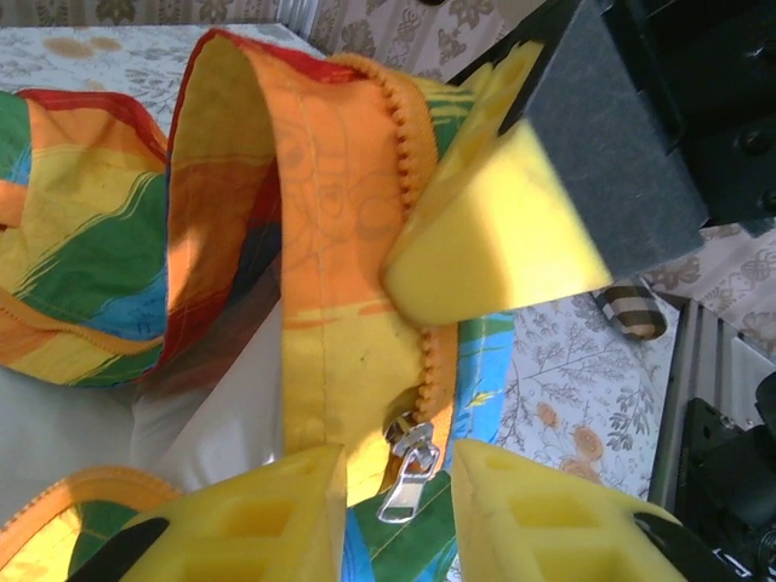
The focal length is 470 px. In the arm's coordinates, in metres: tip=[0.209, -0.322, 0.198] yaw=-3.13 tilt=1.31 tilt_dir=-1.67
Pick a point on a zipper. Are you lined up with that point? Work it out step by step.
Zipper: pixel (408, 437)
Where the gripper would land if lowered straight down: (376, 495)
Error right in the picture ≈ 0.003 m
Error up in the picture ≈ 0.009 m
Picture right, in the arm's axes = (cos(yaw), sin(yaw)) = (cos(-3.13), sin(-3.13)) = (-1.000, -0.012)
Picture up, in the arm's axes = (-sin(yaw), cos(yaw)) = (0.012, -1.000)
Move = error right · picture right + error up · picture up = 0.003 · (-1.000, -0.012) + 0.009 · (0.012, -1.000) = (-0.003, -0.009) m
Goal = tip + move = (0.209, -0.322) + (-0.003, -0.009) = (0.206, -0.331) m
Distance to move = √((-0.003)² + (-0.009)²) = 0.009 m
Lined up (within 0.02 m)? 0.009 < 0.02, so yes
